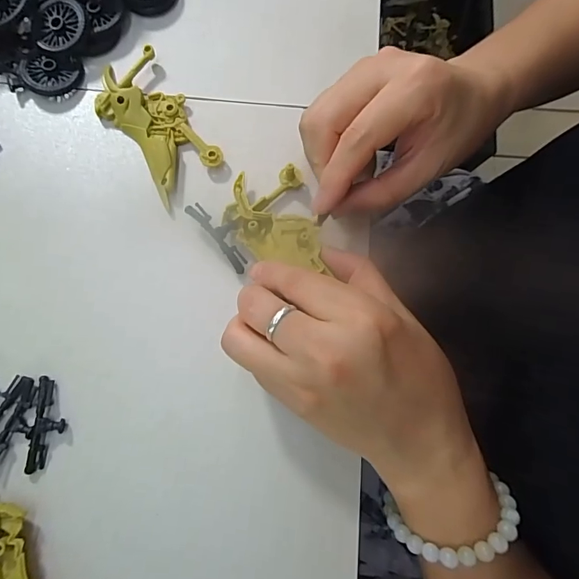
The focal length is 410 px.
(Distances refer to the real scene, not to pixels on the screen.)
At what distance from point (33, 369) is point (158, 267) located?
3.54 inches

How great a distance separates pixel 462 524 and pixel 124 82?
29.9 cm

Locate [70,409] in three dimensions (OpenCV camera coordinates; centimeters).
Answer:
(-12.1, 6.6, 21.4)

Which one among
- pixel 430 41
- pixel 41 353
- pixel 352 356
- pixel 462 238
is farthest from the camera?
pixel 430 41

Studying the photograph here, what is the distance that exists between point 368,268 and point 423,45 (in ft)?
2.766

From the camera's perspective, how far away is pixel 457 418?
0.195 m

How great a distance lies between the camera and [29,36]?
0.250 metres

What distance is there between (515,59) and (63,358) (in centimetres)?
30.6

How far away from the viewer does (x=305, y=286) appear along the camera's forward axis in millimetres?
188

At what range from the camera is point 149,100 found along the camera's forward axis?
0.822 ft

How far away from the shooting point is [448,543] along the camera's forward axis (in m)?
0.198

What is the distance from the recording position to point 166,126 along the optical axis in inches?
9.67

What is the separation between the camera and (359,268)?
0.719 ft

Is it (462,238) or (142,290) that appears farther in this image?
(462,238)

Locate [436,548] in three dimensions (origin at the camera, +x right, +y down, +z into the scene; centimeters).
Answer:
(6.4, 11.8, 20.0)

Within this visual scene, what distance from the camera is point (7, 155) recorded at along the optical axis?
0.238 m

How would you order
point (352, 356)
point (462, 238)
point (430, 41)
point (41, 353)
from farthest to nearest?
point (430, 41) → point (462, 238) → point (41, 353) → point (352, 356)

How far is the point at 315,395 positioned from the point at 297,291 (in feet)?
0.151

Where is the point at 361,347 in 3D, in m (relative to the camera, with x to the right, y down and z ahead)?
(0.026, 0.022, 0.163)

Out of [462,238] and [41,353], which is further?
[462,238]

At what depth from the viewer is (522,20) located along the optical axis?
271 mm

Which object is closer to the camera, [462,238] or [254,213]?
[254,213]
